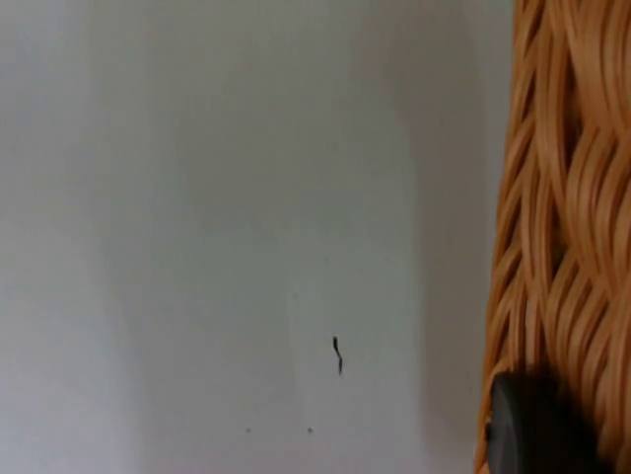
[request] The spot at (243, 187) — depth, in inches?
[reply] Maybe 7.2 inches.
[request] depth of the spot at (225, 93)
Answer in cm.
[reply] Estimated at 17.8 centimeters.
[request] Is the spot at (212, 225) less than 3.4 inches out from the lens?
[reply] no
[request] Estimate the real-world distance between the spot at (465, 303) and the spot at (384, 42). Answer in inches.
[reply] About 3.7 inches, straight-line.
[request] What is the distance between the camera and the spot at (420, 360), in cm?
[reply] The camera is 21.6 centimeters from the spot at (420, 360).
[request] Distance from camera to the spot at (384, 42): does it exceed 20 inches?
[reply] no
